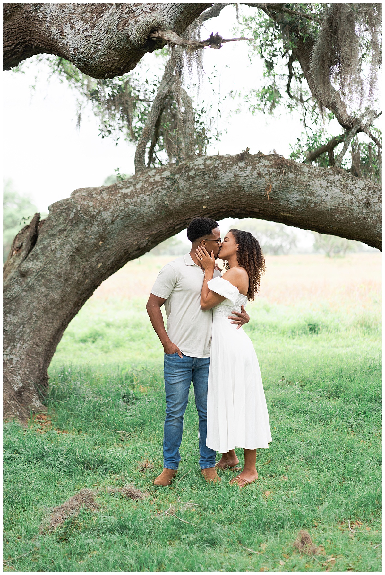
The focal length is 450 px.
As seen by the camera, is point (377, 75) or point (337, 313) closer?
point (377, 75)

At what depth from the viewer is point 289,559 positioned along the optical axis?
2721 mm

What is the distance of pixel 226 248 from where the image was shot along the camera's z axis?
12.8 feet

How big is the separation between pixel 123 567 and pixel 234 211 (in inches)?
160

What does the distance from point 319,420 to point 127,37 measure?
4.73m

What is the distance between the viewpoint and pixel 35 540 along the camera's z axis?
9.80ft

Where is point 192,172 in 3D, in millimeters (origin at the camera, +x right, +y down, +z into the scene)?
(2, -1385, 5395)

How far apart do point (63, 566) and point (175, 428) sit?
4.34ft

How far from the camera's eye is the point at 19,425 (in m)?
4.78

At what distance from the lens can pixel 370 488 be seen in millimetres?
3471

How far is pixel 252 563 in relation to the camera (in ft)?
8.81

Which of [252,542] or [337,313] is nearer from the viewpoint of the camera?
[252,542]

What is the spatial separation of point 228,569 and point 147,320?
452 inches

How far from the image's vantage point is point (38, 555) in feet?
9.34

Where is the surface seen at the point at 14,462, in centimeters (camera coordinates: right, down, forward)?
(-161, 158, 405)

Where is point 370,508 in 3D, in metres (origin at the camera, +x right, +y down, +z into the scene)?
(1.28, 1.59, 3.23)

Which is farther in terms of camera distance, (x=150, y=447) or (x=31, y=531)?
(x=150, y=447)

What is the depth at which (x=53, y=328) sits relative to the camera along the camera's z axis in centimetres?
560

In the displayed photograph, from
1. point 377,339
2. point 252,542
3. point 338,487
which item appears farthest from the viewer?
point 377,339

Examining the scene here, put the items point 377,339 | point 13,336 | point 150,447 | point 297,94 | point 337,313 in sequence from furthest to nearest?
point 337,313, point 377,339, point 297,94, point 13,336, point 150,447

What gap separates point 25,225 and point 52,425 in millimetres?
2521

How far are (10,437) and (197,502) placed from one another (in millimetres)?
2140

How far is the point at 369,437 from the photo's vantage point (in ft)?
15.3
